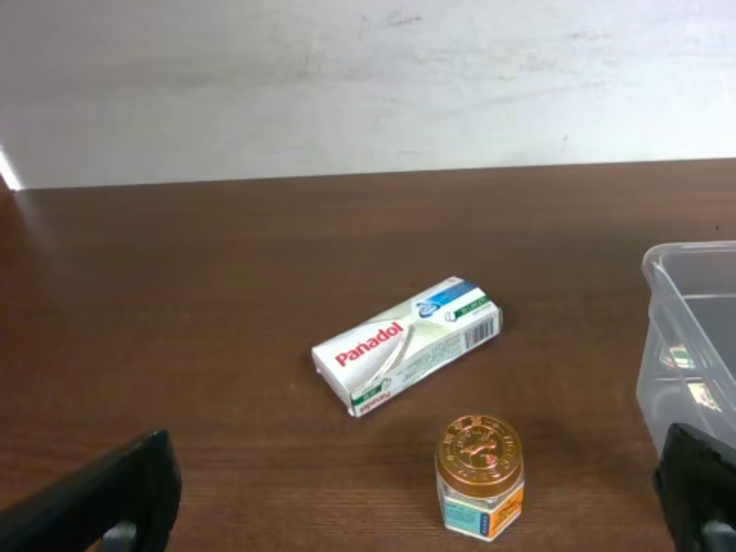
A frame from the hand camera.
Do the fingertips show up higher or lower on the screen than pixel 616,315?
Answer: lower
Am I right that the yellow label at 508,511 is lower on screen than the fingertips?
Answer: yes
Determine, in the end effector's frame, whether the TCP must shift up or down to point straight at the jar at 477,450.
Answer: down
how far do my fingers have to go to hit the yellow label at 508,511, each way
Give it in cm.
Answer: right 4 centimeters, down 13 centimeters and forward 9 centimeters
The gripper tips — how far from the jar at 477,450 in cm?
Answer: around 14 centimeters
